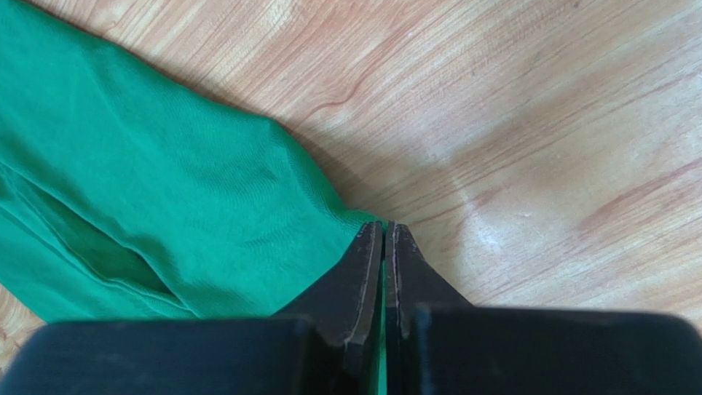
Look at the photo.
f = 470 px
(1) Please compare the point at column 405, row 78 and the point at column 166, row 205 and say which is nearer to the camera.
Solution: The point at column 405, row 78
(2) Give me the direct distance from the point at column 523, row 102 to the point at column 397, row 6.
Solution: 2.2 inches
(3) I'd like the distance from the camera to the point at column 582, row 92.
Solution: 5.6 inches
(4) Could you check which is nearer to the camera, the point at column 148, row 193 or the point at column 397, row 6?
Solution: The point at column 397, row 6
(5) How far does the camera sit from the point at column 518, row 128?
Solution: 6.2 inches
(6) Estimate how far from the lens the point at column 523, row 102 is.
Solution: 6.0 inches
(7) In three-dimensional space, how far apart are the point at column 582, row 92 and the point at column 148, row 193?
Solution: 8.7 inches
